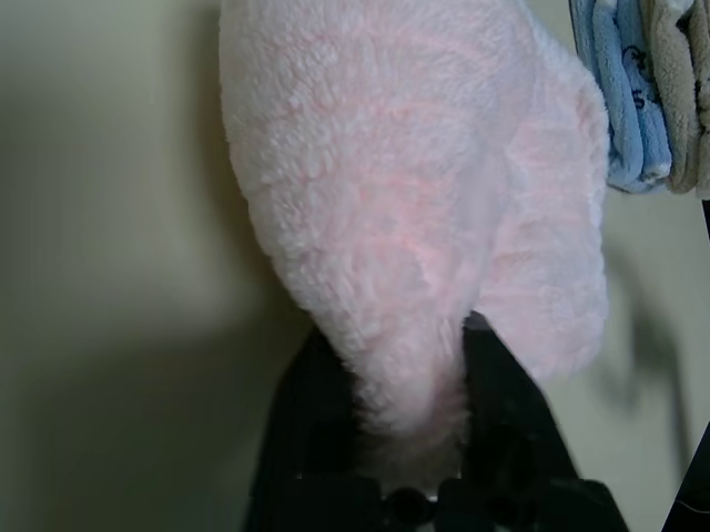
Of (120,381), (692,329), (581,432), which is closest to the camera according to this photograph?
(120,381)

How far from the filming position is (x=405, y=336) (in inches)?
3.33

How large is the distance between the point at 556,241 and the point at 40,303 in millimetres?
135

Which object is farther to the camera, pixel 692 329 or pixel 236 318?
pixel 692 329

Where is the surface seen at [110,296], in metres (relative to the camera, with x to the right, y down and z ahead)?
(-0.053, 0.006, 0.095)

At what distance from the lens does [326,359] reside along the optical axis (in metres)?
0.09

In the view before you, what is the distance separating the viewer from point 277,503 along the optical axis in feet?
0.20

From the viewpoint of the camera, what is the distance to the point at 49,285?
87 mm

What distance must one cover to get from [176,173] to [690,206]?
61.1 centimetres

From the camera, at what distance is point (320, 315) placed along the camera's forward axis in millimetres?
85

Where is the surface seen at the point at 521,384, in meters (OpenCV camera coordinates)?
(0.032, 0.022, 0.083)

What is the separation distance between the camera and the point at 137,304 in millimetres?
98

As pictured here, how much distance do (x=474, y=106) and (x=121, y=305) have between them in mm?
94

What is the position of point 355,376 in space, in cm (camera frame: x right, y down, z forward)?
(0.0, 2.1, 8.4)

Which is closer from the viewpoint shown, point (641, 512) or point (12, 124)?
point (12, 124)

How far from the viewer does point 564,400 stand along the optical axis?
0.23 metres

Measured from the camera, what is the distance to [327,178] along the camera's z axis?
0.09m

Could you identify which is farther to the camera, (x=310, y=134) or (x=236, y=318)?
(x=236, y=318)

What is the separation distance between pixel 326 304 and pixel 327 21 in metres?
0.06

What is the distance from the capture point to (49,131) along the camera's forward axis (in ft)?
0.30

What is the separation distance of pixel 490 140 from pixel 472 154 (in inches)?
0.49

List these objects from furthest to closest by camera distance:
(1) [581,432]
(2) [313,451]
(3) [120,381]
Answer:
(1) [581,432]
(3) [120,381]
(2) [313,451]

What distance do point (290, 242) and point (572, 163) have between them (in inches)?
4.28
